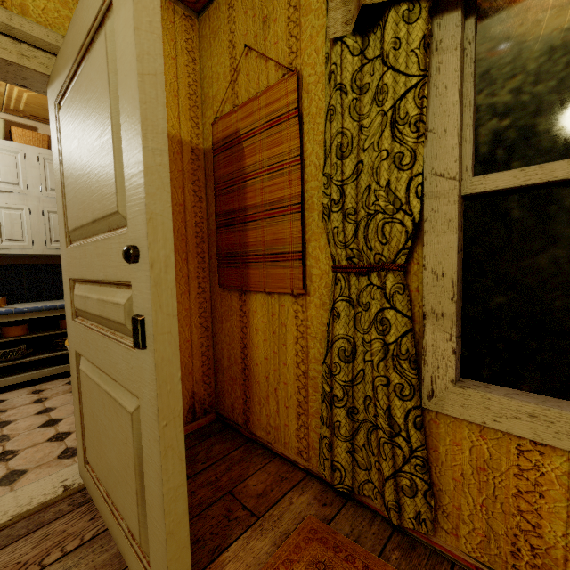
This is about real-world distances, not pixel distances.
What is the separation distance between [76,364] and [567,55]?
2310 millimetres

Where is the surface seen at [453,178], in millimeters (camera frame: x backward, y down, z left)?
(-1018, -380, -603)

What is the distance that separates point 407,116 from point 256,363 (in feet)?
4.95

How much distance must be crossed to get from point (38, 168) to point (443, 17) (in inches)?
148

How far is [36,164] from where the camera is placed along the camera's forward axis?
9.83 feet

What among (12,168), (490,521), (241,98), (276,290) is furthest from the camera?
(12,168)

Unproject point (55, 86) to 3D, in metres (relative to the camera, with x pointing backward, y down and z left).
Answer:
(-1.33, -0.92, 1.07)

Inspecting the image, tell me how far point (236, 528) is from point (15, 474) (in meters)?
1.40

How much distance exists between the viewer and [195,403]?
2057 millimetres

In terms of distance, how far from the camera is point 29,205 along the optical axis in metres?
2.97

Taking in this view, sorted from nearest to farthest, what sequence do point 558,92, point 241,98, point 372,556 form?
1. point 558,92
2. point 372,556
3. point 241,98

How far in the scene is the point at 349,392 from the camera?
1.25 meters

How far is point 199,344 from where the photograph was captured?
2.07m

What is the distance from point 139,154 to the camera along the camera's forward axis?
76 cm

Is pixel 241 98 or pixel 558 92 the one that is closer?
pixel 558 92

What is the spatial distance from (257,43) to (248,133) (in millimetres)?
486

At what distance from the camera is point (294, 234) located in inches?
59.1

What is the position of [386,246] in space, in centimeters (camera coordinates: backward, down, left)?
(-108, -15, -38)

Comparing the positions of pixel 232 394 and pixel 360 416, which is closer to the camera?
pixel 360 416

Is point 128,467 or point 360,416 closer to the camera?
point 128,467

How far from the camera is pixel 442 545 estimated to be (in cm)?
114

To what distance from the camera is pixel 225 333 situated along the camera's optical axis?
6.66 ft

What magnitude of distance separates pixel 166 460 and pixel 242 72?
2001 mm
